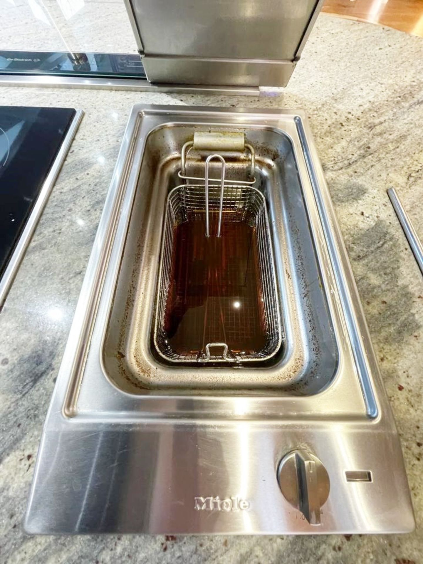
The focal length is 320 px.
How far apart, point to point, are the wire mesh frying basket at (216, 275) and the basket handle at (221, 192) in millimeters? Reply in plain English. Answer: Around 91 mm.
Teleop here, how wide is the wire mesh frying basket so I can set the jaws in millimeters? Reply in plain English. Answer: 129 mm wide.
